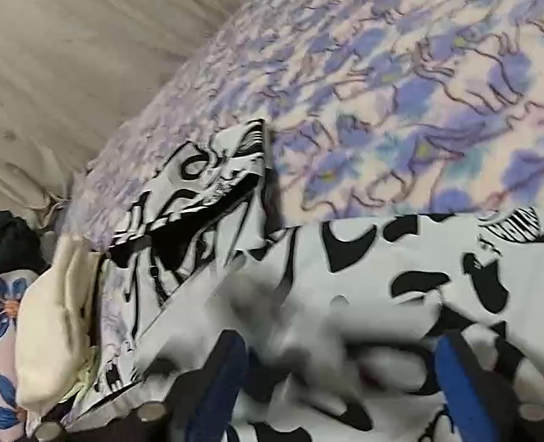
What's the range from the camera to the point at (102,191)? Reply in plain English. The range from the camera to the point at (102,191) is 99.9 cm.
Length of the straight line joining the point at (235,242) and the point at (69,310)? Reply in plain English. The Euclidean distance from the point at (235,242) to the point at (69,310) measures 39.3 cm.
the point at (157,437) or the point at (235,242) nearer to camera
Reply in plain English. Measured from the camera, the closer of the point at (157,437) and the point at (235,242) is the point at (157,437).
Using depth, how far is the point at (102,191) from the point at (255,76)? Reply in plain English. The actual distance between the point at (102,191) and the point at (255,76) is close to 63.6 cm.
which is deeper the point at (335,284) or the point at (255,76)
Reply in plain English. Comparing the point at (335,284) with the point at (255,76), the object at greater depth is the point at (255,76).
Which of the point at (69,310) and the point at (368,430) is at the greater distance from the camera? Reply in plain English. Of the two, the point at (69,310) and the point at (368,430), the farther is the point at (69,310).
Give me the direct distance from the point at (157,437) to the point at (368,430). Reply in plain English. Measured point to point, the point at (157,437) and the point at (368,430) are 15.0 cm apart.
